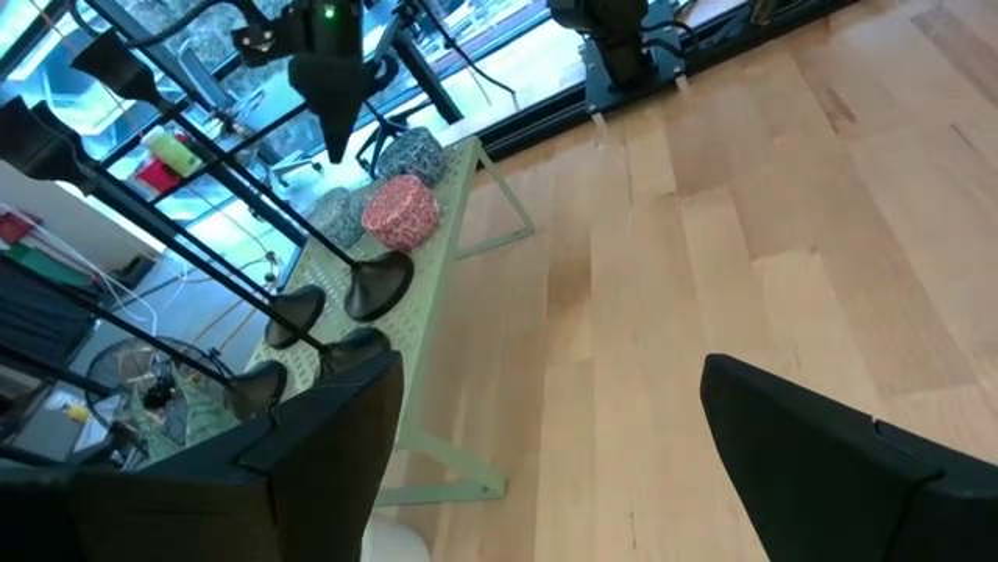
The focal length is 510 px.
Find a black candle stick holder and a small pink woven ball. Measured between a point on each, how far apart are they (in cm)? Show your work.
Black candle stick holder: pixel (382, 273), depth ≈ 40.8 cm
Small pink woven ball: pixel (399, 220), depth ≈ 41.0 cm
Difference across the image ≈ 4.5 cm
Depth difference = 41.0 - 40.8 = 0.2 cm
Straight-line distance = sqrt(difference across the image^2 + depth difference^2) = sqrt(4.5^2 + 0.2^2) = 4.5 cm
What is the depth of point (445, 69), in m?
2.706
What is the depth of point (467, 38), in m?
2.958
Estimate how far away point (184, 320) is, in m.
3.310
